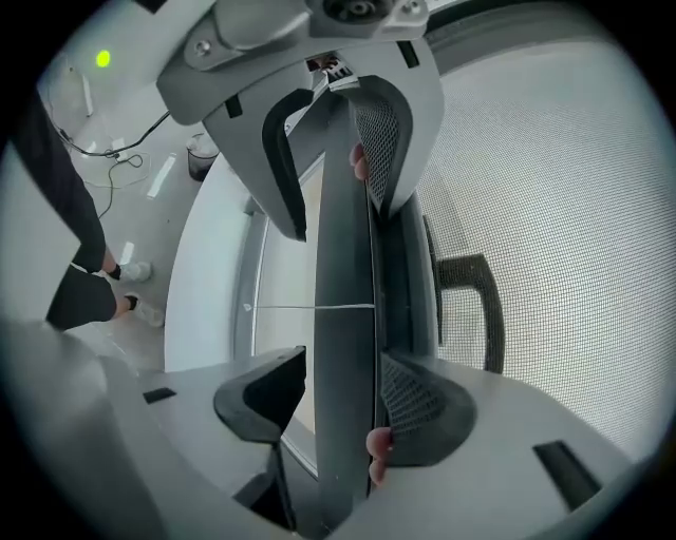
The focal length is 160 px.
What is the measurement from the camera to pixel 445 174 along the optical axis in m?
0.150

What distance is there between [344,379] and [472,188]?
0.730 ft

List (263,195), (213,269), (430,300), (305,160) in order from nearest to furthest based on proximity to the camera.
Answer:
(263,195)
(430,300)
(305,160)
(213,269)

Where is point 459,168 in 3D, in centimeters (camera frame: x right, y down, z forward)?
(13.5, -11.7, 13.8)

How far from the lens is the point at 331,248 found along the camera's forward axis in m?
0.158

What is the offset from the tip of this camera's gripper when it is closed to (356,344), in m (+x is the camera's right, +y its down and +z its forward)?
(0.019, 0.006, 0.013)

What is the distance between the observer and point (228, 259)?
0.637 m

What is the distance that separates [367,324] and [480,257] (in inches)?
4.03

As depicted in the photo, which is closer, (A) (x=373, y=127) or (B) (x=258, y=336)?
(A) (x=373, y=127)

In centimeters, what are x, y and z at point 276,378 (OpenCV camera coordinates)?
(-3.4, 5.6, 7.1)

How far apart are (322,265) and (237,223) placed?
0.723m

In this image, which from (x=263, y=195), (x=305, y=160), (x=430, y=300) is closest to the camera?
(x=263, y=195)

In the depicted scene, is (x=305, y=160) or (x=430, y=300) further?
(x=305, y=160)

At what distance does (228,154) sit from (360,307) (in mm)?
126

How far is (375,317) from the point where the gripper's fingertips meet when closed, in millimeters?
37

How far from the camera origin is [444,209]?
5.77 inches

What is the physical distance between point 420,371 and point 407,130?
0.392 ft

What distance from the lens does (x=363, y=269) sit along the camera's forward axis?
0.125m

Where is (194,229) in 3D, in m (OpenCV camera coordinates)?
(-0.657, -0.186, 0.557)

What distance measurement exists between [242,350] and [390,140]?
803mm

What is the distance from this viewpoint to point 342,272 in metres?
0.141

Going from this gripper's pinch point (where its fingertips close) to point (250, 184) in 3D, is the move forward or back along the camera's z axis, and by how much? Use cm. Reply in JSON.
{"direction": "back", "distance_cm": 3.6}

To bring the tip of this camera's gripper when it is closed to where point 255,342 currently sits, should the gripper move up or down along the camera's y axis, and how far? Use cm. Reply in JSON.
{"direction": "down", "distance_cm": 26.3}

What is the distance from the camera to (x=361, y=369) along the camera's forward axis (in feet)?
0.369

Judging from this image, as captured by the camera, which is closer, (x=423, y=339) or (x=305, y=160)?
(x=423, y=339)

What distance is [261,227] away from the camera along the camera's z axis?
691mm

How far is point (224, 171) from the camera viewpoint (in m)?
0.629
